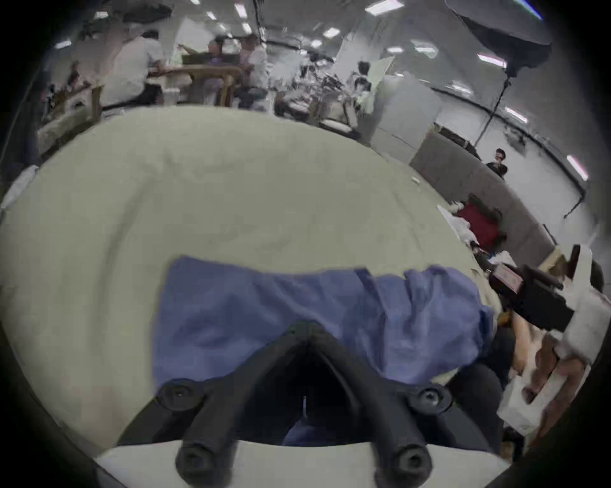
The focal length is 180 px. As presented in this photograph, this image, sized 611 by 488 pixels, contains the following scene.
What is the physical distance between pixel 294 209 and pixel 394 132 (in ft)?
11.021

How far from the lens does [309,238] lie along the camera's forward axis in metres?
0.244

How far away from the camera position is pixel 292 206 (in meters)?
0.278

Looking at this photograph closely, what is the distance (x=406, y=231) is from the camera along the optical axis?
0.368 meters

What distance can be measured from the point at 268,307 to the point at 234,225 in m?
0.114

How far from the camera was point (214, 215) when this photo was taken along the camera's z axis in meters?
0.212

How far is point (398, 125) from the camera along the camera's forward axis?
2437mm

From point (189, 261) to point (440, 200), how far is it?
1086 millimetres

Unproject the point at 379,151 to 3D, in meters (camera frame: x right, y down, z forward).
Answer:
(1.331, -1.695, 2.838)

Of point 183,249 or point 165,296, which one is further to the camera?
point 183,249

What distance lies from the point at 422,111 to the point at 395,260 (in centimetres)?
356.3

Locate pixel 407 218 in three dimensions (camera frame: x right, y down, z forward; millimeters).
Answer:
(263, -68, 422)

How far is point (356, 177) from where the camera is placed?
0.480m

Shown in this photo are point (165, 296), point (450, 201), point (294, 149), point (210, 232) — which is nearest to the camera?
point (165, 296)

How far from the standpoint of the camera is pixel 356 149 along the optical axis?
0.770 metres

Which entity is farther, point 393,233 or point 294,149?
point 294,149

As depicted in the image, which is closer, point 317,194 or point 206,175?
point 206,175

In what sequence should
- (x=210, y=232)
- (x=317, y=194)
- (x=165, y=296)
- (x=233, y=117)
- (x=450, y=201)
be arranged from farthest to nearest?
(x=450, y=201), (x=233, y=117), (x=317, y=194), (x=210, y=232), (x=165, y=296)

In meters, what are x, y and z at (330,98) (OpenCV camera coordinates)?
(0.484, -2.859, 2.780)

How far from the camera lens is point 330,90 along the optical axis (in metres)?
2.538

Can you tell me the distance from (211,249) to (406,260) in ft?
1.004

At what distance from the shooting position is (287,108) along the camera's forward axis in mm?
2748

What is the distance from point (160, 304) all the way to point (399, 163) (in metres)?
1.284
